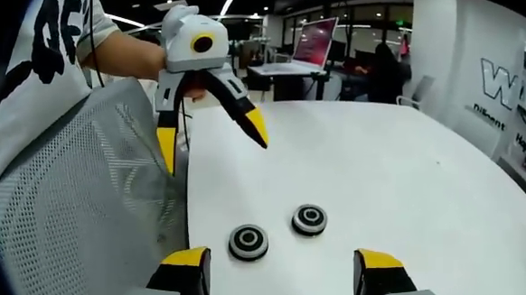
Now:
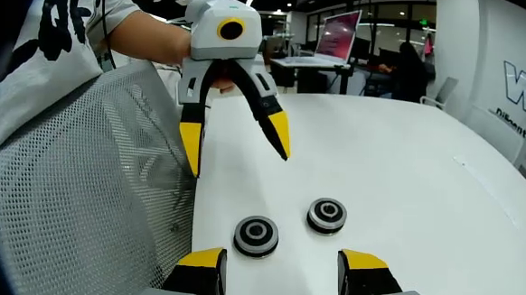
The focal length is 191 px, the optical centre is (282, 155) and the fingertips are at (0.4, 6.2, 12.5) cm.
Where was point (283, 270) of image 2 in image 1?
[274, 272]
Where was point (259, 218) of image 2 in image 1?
[250, 226]
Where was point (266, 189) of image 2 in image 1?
[250, 196]
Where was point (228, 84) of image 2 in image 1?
[200, 92]
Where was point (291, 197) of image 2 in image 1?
[276, 203]
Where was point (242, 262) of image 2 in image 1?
[237, 265]
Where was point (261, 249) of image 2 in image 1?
[254, 254]
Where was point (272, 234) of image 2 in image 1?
[262, 240]
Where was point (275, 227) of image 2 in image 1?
[264, 234]
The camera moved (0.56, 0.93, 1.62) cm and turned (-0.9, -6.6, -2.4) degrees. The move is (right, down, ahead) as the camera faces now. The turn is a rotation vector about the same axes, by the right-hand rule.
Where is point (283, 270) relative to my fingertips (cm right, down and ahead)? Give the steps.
Same point in image 1: (274, 272)
Lens distortion: too large to triangulate
Estimated depth ≈ 15.4 cm
Right of the camera ≈ 0.0 cm
Down from the camera ≈ 10.6 cm
From the fingertips = (right, down, depth) - fingertips = (0.0, 10.6, 15.4) - (0.4, 6.2, 12.5) = (-0.4, 4.4, 2.9) cm
Would closing now pinch that exact spot? no
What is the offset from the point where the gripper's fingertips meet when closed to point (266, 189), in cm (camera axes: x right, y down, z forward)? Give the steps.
Same point in image 1: (250, 196)
Lens distortion: small
With the camera's turn undone = (250, 196) rotated by (0.9, 6.6, 2.4) degrees = (271, 191)
Disparity in x = 271 - 266 = 5 px, too small to triangulate
Estimated depth ≈ 24.5 cm
Right of the camera ≈ -2.2 cm
Down from the camera ≈ 4.4 cm
From the fingertips = (right, down, depth) - fingertips = (-2.2, 4.4, 24.5) - (0.4, 6.2, 12.5) = (-2.6, -1.8, 12.0) cm
Would closing now pinch that exact spot? no
